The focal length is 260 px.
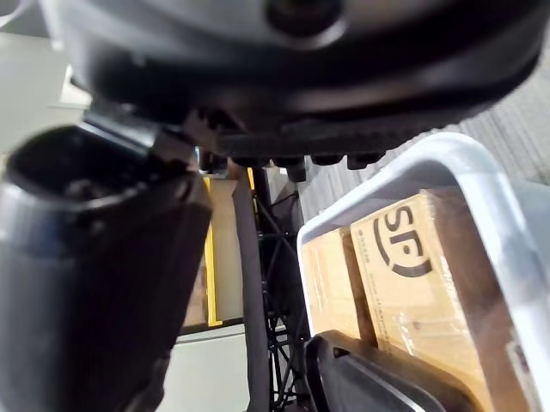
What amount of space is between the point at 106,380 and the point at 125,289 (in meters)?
0.024

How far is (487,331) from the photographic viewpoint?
197mm

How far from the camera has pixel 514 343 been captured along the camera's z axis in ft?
0.607

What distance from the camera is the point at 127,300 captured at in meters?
0.061

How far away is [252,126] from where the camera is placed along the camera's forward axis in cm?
6.3

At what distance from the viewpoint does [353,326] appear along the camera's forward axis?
13.21 inches

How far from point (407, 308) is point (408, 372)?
5.6 centimetres

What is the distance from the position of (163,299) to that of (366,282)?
28.8cm

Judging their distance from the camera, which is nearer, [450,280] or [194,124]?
[194,124]

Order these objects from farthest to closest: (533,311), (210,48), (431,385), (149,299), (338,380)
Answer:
(338,380) → (431,385) → (533,311) → (149,299) → (210,48)

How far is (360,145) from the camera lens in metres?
0.075

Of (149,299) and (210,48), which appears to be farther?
(149,299)

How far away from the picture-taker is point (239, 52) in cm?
4.6

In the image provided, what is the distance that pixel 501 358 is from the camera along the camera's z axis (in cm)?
18.8

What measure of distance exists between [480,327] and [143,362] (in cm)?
23.8

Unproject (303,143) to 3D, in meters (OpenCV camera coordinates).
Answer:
(0.007, -0.019, 0.073)

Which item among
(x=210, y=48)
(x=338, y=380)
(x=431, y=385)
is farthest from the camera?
(x=338, y=380)

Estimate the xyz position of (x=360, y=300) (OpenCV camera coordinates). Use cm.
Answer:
(10.3, 11.7, 33.5)

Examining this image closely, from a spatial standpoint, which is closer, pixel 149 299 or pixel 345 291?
pixel 149 299

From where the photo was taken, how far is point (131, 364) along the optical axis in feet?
0.219

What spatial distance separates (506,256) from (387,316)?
0.158 m

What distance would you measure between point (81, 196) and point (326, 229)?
0.386m

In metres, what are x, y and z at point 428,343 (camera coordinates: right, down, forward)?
(0.137, 0.124, 0.241)
